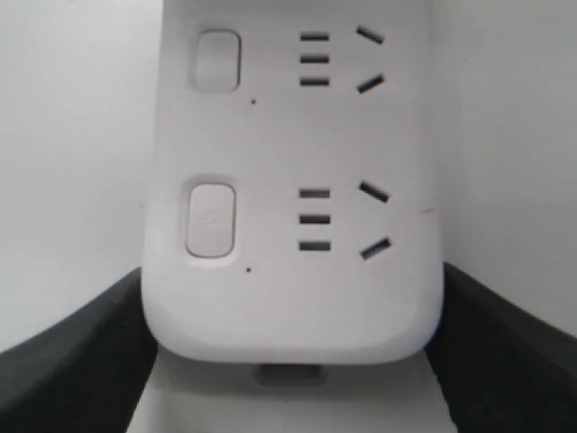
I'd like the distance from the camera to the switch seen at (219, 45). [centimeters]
Seen from the camera, the switch seen at (219, 45) lies at a depth of 11.8 cm.
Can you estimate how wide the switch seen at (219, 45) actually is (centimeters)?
The switch seen at (219, 45) has a width of 1.1 cm.
